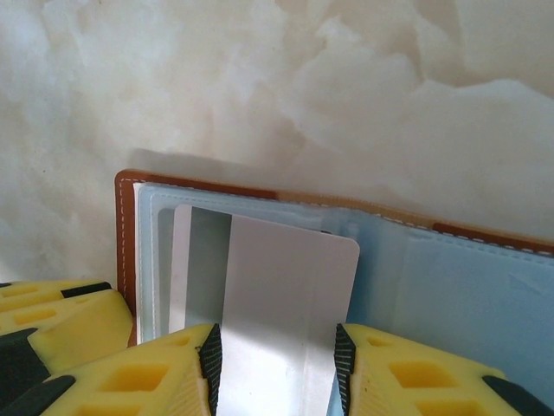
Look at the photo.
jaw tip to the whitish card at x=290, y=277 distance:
0.7 in
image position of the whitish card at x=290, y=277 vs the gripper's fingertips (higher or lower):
higher
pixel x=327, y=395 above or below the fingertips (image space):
below
